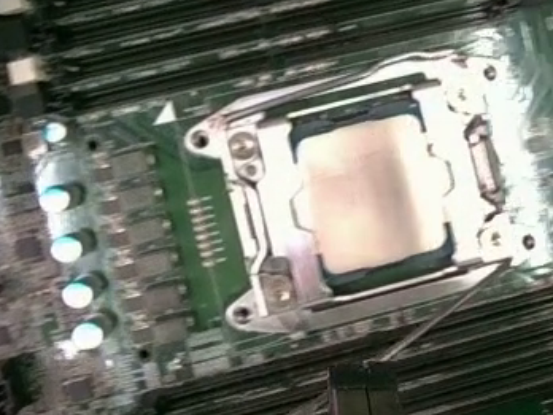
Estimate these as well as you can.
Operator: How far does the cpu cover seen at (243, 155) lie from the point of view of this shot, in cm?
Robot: approximately 19.1 centimetres
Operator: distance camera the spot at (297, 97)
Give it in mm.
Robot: approximately 192 millimetres
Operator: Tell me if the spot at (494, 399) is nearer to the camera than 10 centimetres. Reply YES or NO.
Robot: NO
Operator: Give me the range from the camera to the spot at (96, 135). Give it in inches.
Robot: approximately 7.7 inches
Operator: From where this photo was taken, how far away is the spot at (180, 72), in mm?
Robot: approximately 192 millimetres
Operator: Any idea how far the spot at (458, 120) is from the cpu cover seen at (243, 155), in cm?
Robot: approximately 6.7 centimetres
